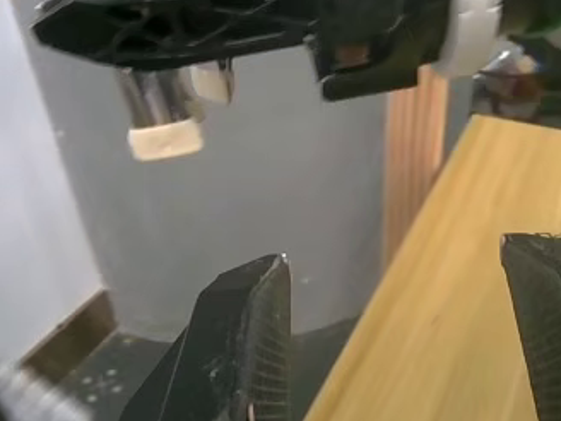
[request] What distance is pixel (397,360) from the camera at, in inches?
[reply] Around 14.6 inches.
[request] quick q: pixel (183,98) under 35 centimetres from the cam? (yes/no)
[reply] yes
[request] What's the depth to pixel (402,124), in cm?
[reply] About 49.9 centimetres from the camera.
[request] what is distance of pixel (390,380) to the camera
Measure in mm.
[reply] Approximately 361 millimetres.
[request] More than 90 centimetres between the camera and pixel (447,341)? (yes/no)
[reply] no
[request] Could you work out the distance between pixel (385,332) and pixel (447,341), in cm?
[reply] Looks like 3.6 centimetres.
